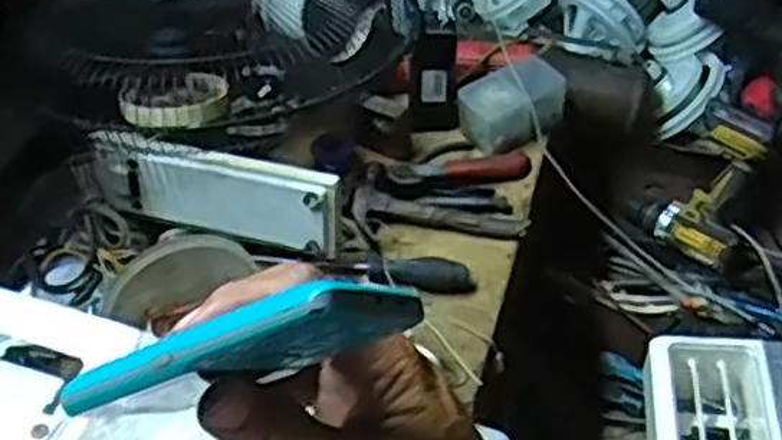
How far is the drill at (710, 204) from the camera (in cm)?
133.7
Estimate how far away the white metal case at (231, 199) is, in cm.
101.8
